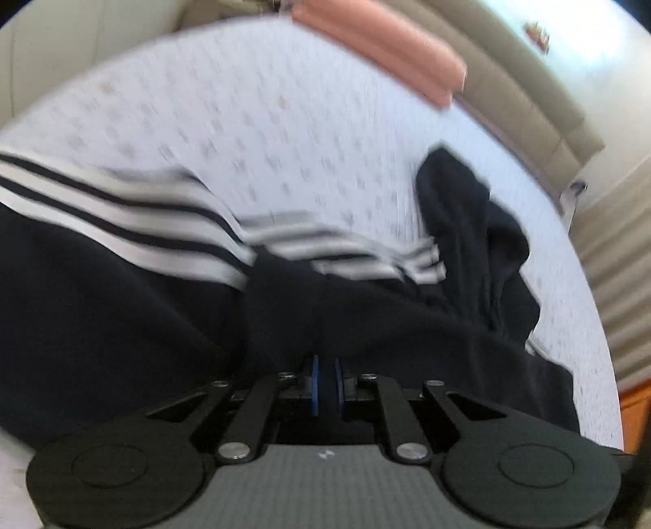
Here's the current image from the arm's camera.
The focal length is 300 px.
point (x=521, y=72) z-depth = 104.0 cm.
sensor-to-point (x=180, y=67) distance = 25.5 cm.
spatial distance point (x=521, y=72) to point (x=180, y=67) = 164.5 cm.
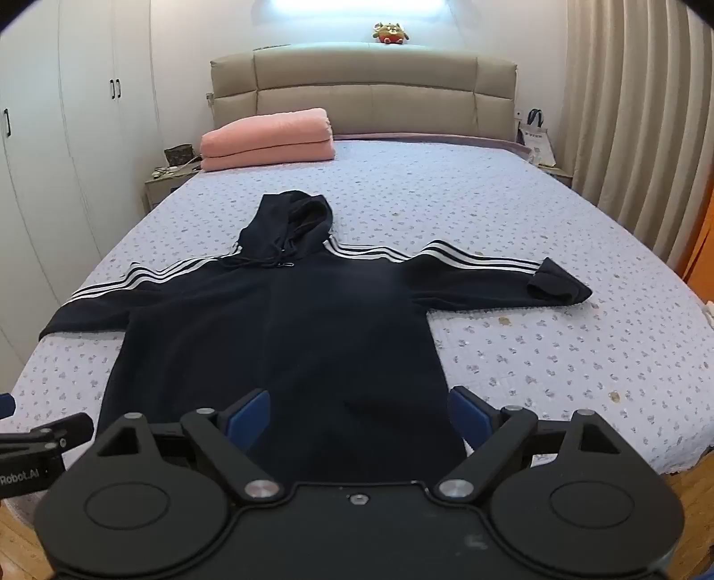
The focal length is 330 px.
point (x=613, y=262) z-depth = 68.7 cm.
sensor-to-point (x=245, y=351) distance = 43.0 cm.
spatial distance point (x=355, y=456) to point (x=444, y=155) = 152.1 cm.
